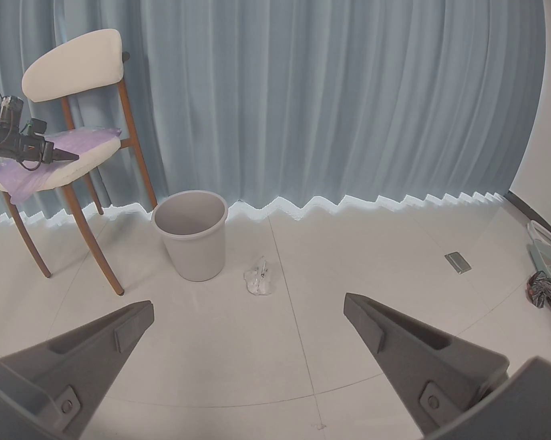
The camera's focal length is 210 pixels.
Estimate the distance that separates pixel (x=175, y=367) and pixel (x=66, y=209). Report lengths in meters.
0.954 m
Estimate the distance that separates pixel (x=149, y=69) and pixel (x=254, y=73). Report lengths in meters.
0.364 m
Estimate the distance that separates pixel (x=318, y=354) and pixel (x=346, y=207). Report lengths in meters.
0.748 m
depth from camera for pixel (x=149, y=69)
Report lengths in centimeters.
50.6 cm
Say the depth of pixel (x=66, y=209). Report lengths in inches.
29.1 in
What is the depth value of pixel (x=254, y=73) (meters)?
0.603 m
